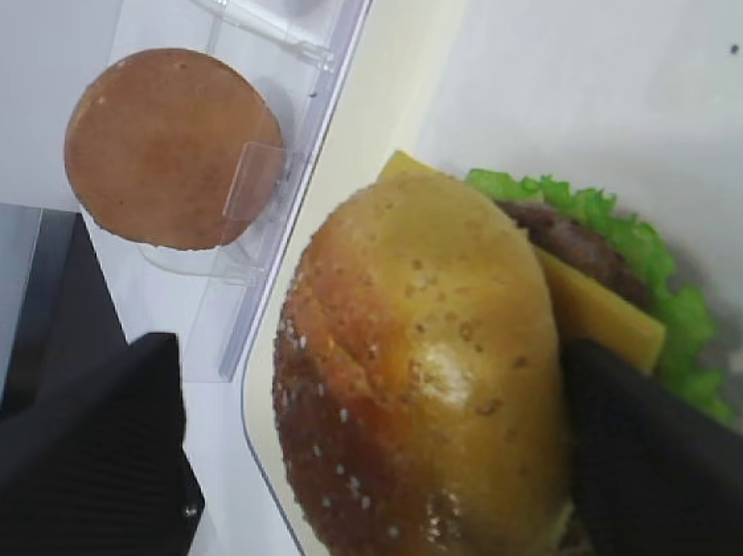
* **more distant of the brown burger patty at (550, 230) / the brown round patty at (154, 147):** the brown round patty
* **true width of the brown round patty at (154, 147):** 9.3 centimeters
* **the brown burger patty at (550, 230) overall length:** 3.5 centimeters
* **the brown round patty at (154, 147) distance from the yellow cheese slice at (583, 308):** 22.4 centimeters
